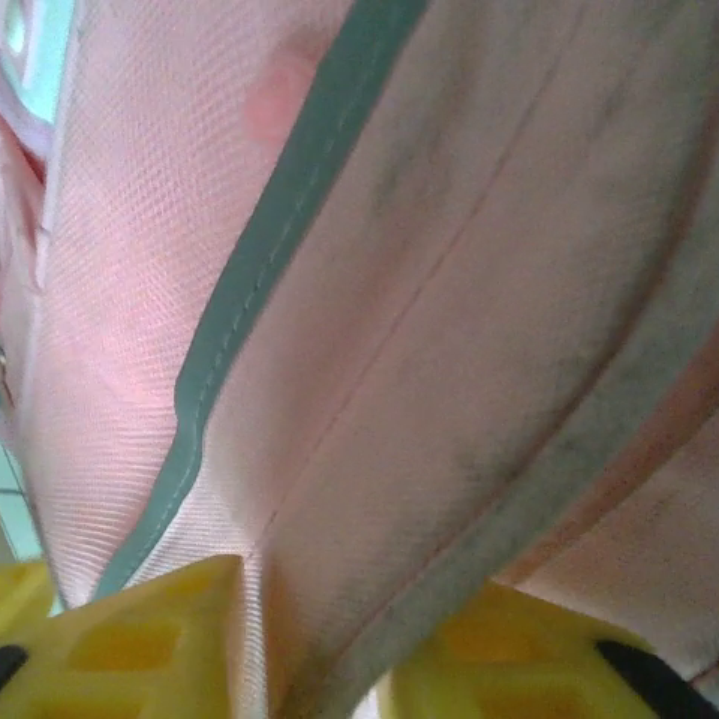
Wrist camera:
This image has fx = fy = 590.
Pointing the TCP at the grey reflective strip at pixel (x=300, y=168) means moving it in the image up.
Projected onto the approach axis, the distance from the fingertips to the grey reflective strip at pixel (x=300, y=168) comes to 6 cm.
